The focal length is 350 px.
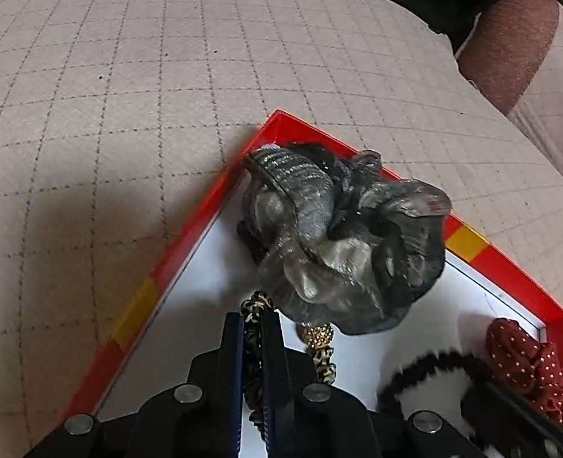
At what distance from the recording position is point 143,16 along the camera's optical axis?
24.3 cm

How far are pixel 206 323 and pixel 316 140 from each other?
10.7 cm

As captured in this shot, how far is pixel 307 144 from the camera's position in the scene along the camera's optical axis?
155 millimetres

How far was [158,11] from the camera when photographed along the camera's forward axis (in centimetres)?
25.2

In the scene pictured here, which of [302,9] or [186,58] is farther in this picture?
[302,9]

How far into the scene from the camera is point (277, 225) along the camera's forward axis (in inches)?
4.62

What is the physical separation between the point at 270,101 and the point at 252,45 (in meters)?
0.072

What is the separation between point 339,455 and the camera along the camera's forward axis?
59 millimetres

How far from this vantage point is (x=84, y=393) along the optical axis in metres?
0.092

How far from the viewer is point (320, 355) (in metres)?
0.142

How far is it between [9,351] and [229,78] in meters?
0.214

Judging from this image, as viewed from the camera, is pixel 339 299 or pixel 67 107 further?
pixel 67 107

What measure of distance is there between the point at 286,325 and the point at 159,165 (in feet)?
0.338

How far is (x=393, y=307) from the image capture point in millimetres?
128

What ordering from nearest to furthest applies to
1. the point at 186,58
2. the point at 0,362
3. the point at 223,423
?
the point at 223,423 < the point at 0,362 < the point at 186,58

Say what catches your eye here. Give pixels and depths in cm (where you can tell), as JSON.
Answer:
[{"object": "red dotted scrunchie", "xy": [526, 365], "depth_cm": 15.3}, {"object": "red-rimmed tray", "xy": [164, 276], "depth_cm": 12.5}, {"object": "grey scrunchie", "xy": [342, 239], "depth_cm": 11.7}, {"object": "gold bead", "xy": [316, 336], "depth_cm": 14.4}, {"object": "black coiled hair tie", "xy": [422, 365]}]

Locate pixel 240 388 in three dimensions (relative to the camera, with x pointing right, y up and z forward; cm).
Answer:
(-1.0, -4.0, 8.3)

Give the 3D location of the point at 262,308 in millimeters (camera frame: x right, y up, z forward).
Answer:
(-7, -30, 130)
